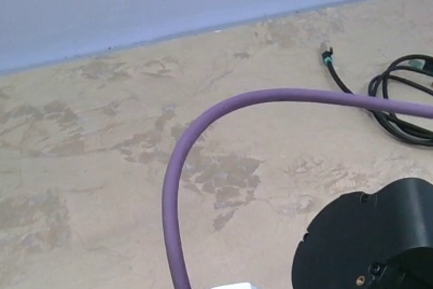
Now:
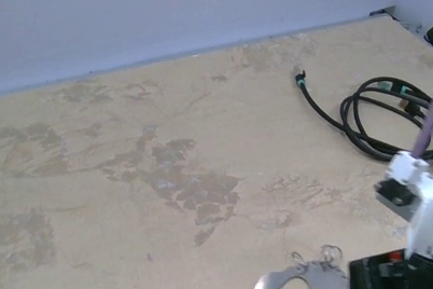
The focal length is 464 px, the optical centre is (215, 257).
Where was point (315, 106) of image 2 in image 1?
[341, 85]
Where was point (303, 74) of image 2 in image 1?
[330, 52]
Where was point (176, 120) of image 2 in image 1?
[196, 99]
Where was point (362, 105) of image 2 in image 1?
[392, 84]
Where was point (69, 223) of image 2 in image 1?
[85, 205]
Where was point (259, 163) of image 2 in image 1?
[281, 145]
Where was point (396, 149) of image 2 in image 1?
[427, 132]
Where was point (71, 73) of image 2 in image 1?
[90, 49]
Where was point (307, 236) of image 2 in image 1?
hidden
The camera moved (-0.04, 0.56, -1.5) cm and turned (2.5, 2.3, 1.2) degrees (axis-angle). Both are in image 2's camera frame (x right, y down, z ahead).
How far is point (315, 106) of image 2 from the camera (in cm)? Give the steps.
Match in image 1: (341, 85)
Lens distortion: small
Corrected for the turn = (341, 85) rotated by (-2.5, -2.3, -1.2) degrees = (316, 107)
Disparity in x = 316 - 315 = 1 px, too small to triangulate
Depth by eye ≈ 65.6 cm
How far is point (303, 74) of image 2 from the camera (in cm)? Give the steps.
Match in image 1: (330, 52)
Lens distortion: small
Corrected for the turn = (330, 52) rotated by (-2.5, -2.3, -1.2) degrees = (305, 75)
Disparity in x = 305 - 303 = 2 px, too small to triangulate
Depth by eye ≈ 69.8 cm
